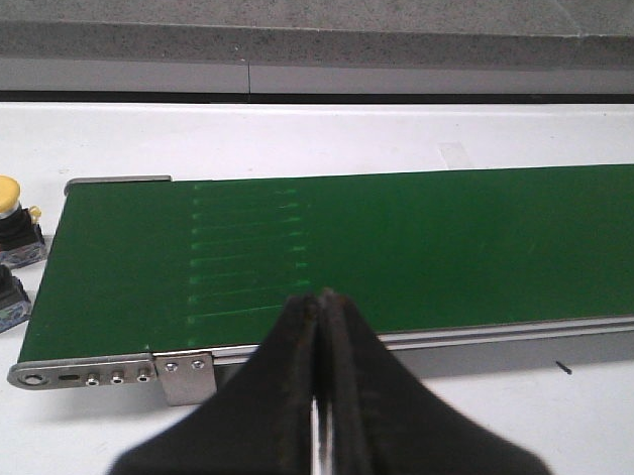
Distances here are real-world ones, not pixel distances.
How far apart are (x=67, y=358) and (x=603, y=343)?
39.4 cm

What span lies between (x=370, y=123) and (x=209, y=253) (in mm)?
302

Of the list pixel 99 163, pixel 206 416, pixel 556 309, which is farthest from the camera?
pixel 99 163

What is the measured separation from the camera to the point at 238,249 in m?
0.354

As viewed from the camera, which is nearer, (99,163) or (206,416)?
(206,416)

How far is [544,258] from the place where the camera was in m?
0.369

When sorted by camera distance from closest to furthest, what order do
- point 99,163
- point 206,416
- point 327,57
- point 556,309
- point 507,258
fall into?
point 206,416 < point 556,309 < point 507,258 < point 99,163 < point 327,57

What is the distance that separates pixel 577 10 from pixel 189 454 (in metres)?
0.693

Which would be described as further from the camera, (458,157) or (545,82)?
(545,82)

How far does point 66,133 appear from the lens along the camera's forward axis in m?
0.523

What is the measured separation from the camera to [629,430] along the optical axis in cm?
36.3

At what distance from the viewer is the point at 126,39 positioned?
0.508m

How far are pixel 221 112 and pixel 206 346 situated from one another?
34.1 centimetres

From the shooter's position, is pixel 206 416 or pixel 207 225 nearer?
pixel 206 416

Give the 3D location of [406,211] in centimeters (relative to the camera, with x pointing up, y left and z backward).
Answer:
(2.1, -7.1, -39.0)

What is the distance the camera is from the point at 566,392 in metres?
0.378

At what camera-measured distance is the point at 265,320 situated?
319 mm

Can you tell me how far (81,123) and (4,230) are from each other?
0.197 metres

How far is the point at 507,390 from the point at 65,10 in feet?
1.767

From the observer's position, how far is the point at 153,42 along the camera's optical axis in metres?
0.513

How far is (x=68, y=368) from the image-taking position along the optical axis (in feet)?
0.952

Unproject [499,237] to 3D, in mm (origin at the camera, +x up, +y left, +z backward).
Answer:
(0, -139, -380)

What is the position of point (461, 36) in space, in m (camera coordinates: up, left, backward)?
(0.220, -0.158, -0.535)
